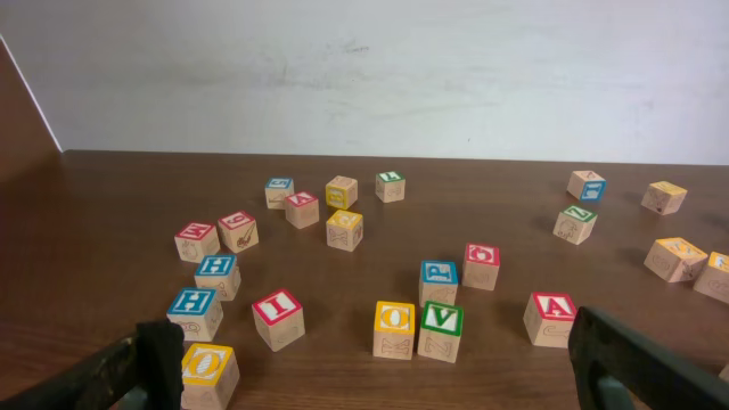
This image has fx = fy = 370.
**Which is at less depth: point (63, 385) or point (247, 81)? Tell me briefly.**
Point (63, 385) sits closer.

**I'm wondering how far point (247, 81) is from point (173, 80). Tell me briefly.**
0.118 meters or so.

**Report the depth value at point (173, 80). Tell me briefly.**
Depth: 0.572 meters.

**Let me check the distance from point (537, 160) to point (411, 33). Tell me briefly.**
About 0.292 meters, straight-line.

**Given point (79, 319) and point (353, 19), return the one farther from the camera. Tell me briefly.**
I think point (353, 19).

**Which is closest to the camera between point (411, 33) and point (537, 160)? Tell me briefly.**
Closer: point (411, 33)

